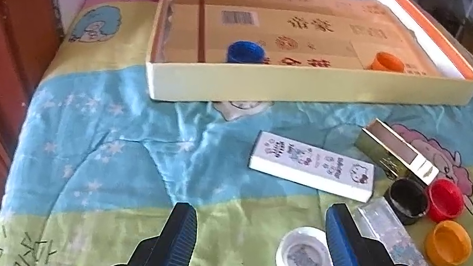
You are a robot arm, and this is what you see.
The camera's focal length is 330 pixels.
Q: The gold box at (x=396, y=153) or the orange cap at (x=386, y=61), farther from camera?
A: orange cap
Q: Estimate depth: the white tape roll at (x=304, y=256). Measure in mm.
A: 160
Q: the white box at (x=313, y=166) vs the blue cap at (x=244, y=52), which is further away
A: blue cap
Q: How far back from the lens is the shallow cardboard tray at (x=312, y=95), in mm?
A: 242
